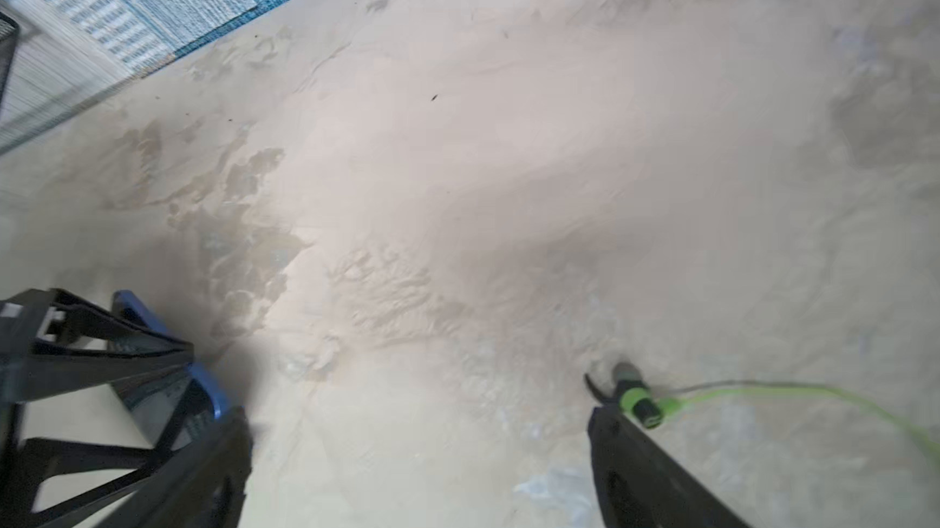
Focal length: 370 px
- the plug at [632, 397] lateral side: right
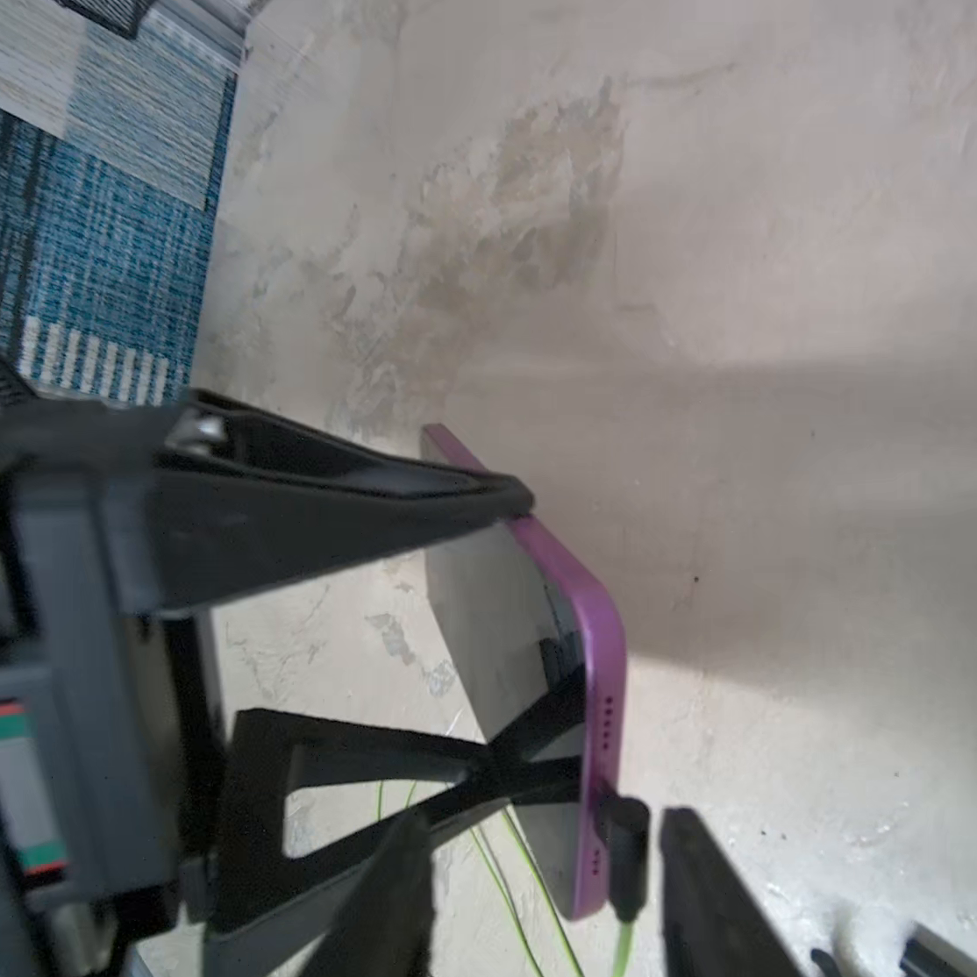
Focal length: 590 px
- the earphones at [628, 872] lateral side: right
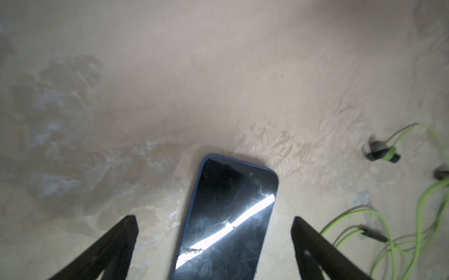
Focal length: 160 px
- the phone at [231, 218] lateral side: right
